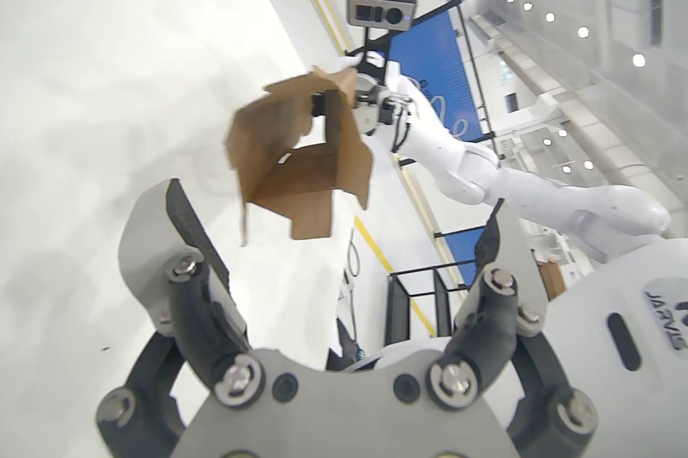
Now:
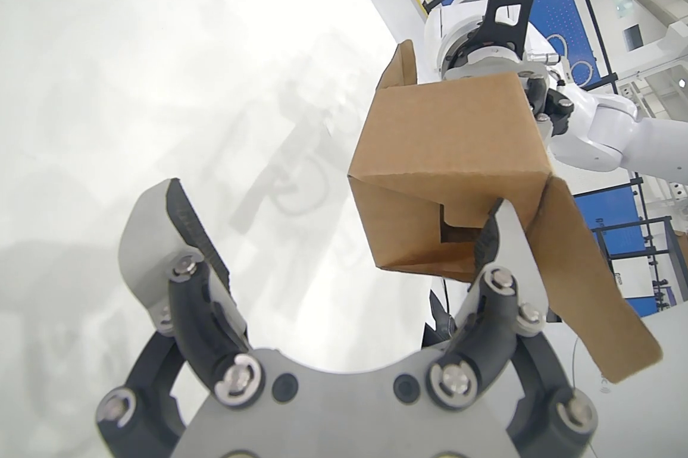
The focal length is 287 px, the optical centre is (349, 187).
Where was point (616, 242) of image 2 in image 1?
hidden
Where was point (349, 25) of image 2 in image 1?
[274, 72]
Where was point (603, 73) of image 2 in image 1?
[485, 130]
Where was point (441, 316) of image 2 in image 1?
[349, 342]
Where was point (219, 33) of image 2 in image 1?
[151, 71]
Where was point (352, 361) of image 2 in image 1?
hidden
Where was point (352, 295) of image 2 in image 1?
[262, 319]
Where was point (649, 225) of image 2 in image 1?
hidden
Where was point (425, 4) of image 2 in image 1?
[347, 52]
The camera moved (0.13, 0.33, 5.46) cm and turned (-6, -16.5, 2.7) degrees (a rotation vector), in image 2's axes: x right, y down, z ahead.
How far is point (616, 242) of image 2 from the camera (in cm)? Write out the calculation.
Match in image 1: hidden, so can't triangulate
Depth ≈ 302.5 cm
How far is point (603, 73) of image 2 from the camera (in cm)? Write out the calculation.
Match in image 1: (485, 130)
Lens distortion: too large to triangulate
Depth ≈ 244.4 cm
